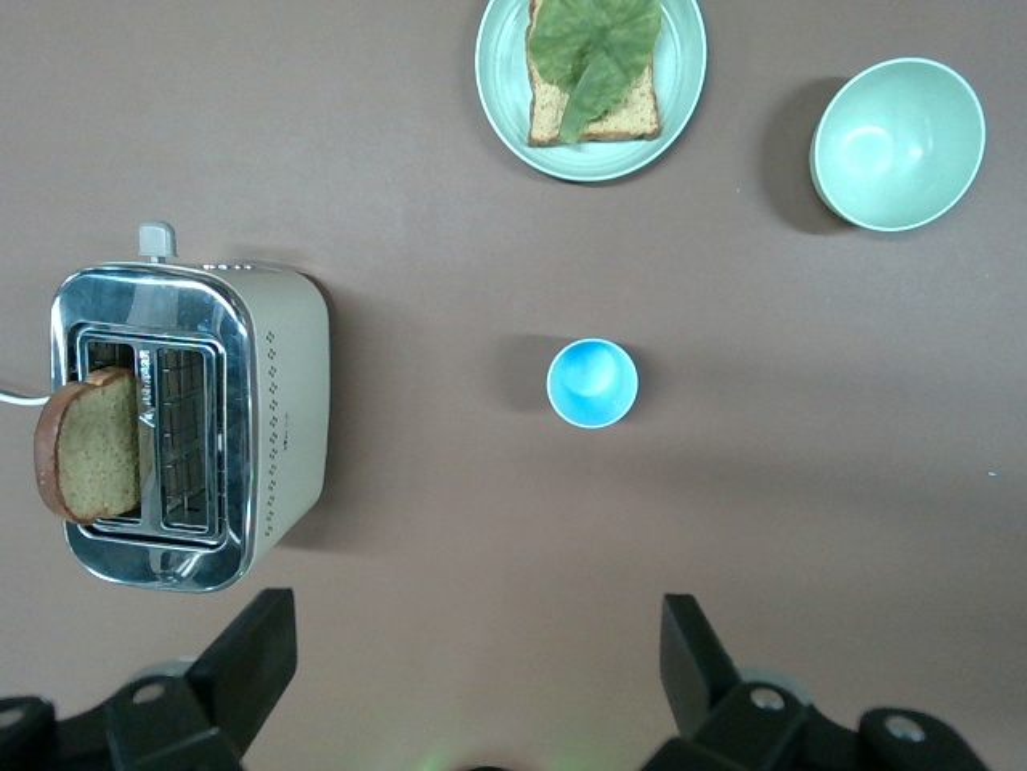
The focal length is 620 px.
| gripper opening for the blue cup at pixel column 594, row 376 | 0.083 metres |
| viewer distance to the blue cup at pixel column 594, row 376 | 0.605 metres |
